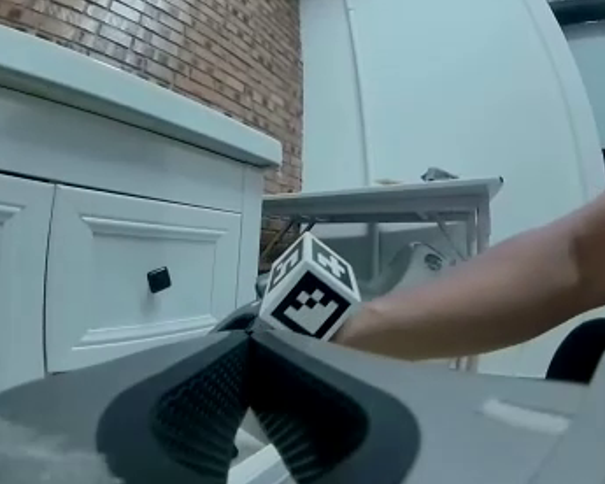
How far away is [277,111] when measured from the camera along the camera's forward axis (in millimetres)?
1224

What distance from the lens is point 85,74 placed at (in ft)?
0.60

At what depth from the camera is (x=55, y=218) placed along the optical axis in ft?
0.68

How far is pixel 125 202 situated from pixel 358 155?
116.8cm

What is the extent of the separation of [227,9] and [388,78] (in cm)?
85.3

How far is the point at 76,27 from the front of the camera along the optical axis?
0.42m

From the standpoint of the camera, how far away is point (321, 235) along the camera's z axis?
1.29 meters

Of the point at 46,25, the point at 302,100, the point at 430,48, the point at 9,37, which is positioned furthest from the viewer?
the point at 302,100

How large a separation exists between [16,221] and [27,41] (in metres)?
0.19

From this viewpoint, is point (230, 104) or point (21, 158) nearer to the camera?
point (21, 158)

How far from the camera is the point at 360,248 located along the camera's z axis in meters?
1.21

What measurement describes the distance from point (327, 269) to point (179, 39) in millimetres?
1021

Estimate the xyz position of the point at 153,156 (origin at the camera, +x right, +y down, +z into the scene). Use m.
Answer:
(-0.197, -0.111, 0.302)

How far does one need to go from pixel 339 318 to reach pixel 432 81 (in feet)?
4.22

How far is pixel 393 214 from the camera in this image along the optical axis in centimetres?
89.4

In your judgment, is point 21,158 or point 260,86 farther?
point 260,86

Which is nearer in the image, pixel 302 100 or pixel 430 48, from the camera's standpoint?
pixel 430 48

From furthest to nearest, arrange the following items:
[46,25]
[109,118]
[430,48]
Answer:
[430,48] → [46,25] → [109,118]

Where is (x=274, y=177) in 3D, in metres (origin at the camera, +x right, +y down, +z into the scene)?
(-0.127, -0.301, 1.224)

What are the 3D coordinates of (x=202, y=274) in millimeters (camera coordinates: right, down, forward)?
(-151, 54, 390)

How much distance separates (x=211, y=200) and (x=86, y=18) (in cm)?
77.4

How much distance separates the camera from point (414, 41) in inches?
43.06

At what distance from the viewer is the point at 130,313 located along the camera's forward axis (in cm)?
29.8
